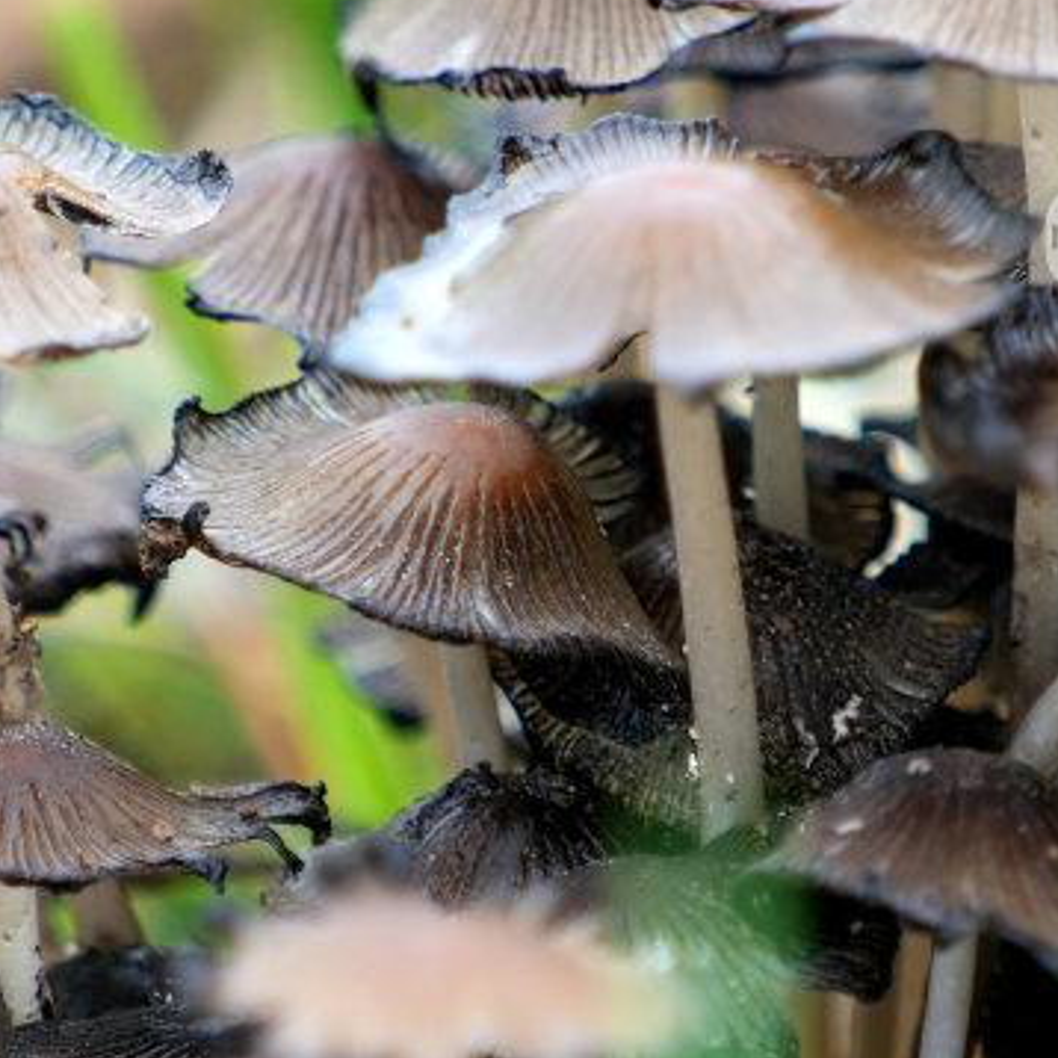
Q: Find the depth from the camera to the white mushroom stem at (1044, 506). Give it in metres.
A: roughly 0.177 metres
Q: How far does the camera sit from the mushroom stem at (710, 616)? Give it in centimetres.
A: roughly 17.0 centimetres
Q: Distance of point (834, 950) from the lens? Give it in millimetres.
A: roughly 169 millimetres
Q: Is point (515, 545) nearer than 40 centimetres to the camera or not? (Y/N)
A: Y
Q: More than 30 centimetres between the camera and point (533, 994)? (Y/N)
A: N
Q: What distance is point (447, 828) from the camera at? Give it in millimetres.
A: roughly 173 millimetres
